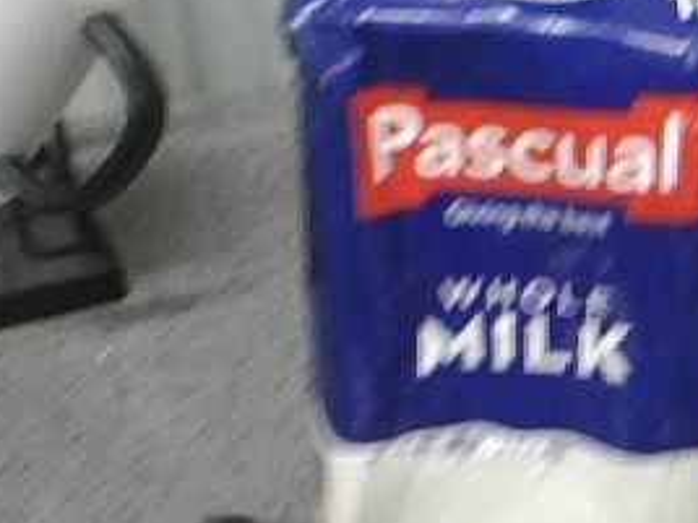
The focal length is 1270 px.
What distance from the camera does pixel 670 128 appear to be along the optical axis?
0.610 feet

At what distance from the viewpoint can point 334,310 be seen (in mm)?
210

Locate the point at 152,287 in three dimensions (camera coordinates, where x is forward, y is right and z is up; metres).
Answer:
(0.488, -0.072, -0.010)

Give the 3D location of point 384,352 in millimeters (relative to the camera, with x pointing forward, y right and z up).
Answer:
(211, 6, -15)

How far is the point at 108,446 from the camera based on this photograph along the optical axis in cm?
41.1

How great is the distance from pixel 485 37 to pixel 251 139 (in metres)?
0.418

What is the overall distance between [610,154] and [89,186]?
0.256 metres

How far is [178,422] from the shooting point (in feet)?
1.372

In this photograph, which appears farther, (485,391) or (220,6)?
(220,6)

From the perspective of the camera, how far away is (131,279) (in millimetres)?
494

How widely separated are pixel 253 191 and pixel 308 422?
0.532ft

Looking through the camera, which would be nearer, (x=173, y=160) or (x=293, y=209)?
(x=293, y=209)

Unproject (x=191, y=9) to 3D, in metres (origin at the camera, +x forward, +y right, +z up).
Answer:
(0.644, -0.075, 0.123)

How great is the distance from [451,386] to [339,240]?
3.3 cm

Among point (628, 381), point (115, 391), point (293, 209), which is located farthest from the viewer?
point (293, 209)

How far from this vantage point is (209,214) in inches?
21.03

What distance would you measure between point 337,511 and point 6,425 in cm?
22.0

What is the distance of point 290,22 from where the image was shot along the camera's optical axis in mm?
188

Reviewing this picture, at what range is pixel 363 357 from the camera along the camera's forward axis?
213 mm

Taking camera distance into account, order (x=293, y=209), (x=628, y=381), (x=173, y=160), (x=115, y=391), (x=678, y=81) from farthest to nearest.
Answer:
(x=173, y=160)
(x=293, y=209)
(x=115, y=391)
(x=628, y=381)
(x=678, y=81)

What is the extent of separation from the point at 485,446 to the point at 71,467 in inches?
8.47

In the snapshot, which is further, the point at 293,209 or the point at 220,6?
the point at 220,6

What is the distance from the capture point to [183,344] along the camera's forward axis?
0.455 metres
